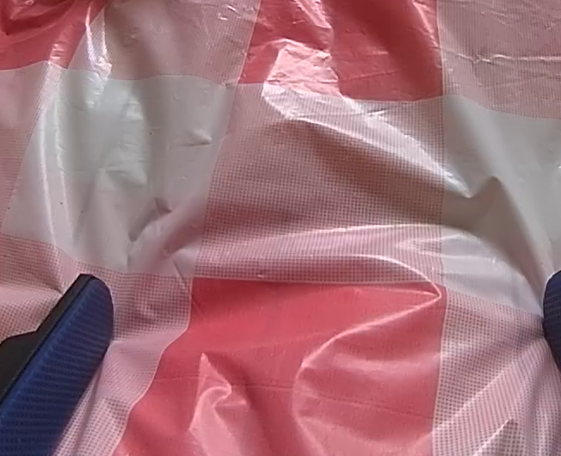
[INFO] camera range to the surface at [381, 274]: 113 millimeters.
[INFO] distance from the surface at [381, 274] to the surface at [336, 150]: 34 millimeters.
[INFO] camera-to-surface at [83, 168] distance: 134 millimeters.
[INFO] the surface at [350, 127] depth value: 130 millimeters.
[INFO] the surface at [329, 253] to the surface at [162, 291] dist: 38 millimeters.
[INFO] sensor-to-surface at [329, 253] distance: 117 millimeters.
